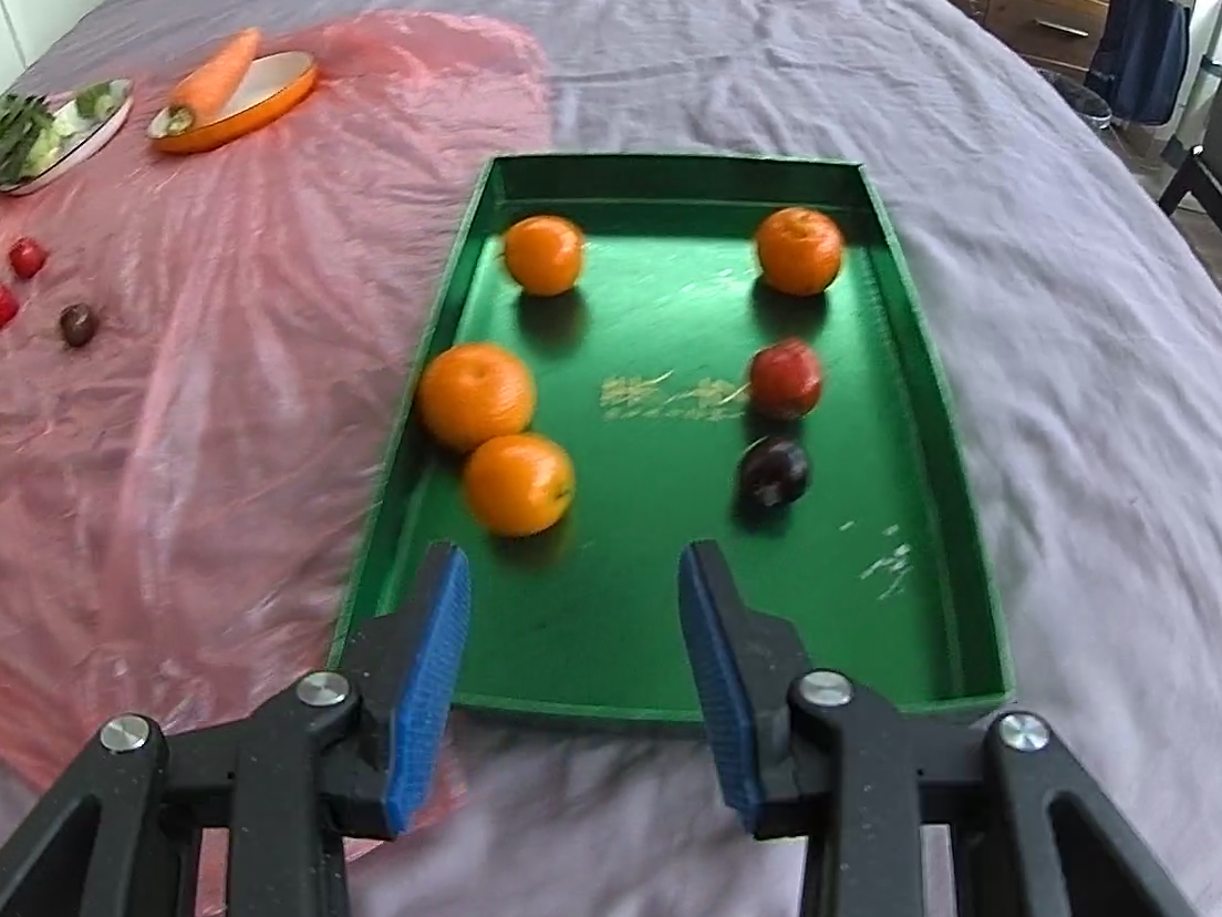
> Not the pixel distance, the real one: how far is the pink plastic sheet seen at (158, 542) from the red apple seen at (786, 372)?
~27.5 centimeters
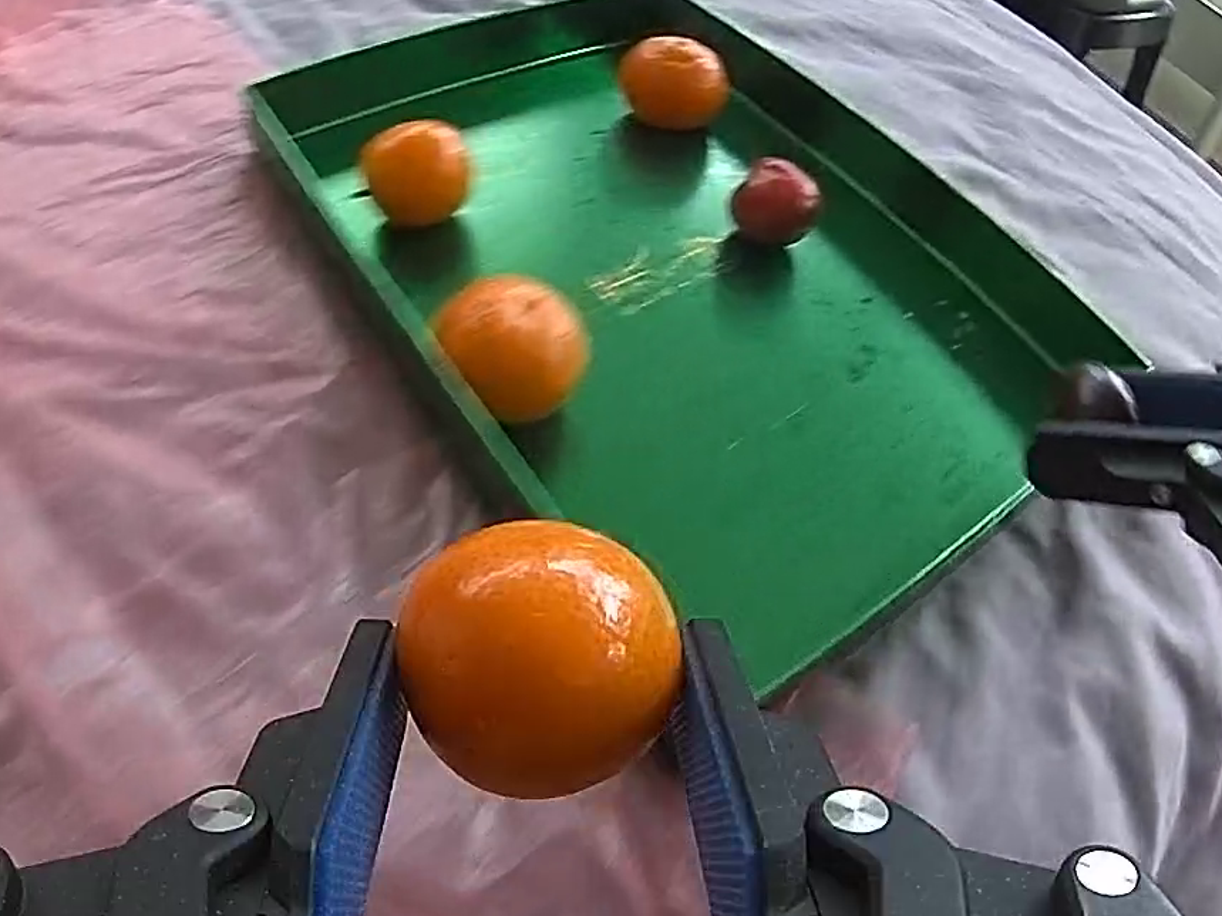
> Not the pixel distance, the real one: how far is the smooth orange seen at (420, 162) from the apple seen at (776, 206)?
~12.9 centimeters
